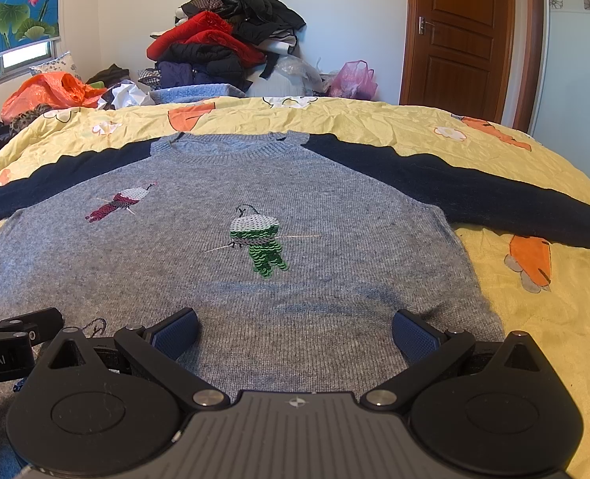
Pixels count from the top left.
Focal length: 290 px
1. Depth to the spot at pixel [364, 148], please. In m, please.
~0.318 m
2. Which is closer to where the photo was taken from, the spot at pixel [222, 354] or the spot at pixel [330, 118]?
The spot at pixel [222, 354]
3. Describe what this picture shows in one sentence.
A two-fingered gripper is over a grey sweater with dark sleeves spread out on a yellow patterned bedspread, with a pile of clothes, some plastic bags and a brown door in the background.
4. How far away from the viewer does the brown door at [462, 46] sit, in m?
~1.536 m
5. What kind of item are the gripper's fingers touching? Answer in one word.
Clothing
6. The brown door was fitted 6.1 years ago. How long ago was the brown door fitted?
The brown door was fitted 6.1 years ago.
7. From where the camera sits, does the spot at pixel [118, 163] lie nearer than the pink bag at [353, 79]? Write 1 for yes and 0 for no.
1
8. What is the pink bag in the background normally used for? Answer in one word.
Carrying
